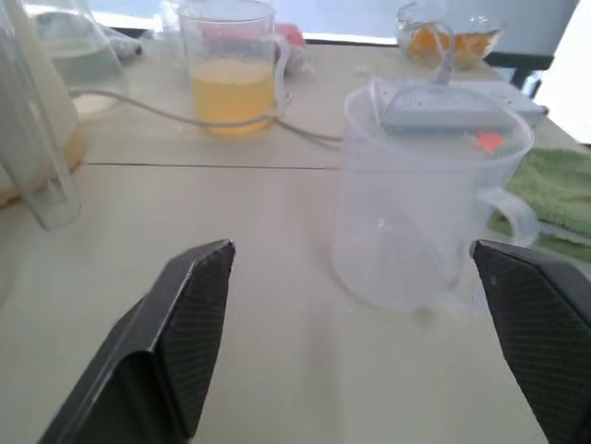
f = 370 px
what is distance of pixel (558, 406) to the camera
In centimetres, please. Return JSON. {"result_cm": 6.6}
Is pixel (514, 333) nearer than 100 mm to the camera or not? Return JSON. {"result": true}
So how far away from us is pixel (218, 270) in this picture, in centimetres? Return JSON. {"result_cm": 8.7}
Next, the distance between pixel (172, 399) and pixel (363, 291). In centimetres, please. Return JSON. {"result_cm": 16.5}
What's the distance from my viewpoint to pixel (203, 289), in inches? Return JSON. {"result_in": 3.0}
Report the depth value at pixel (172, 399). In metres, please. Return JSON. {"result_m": 0.062}
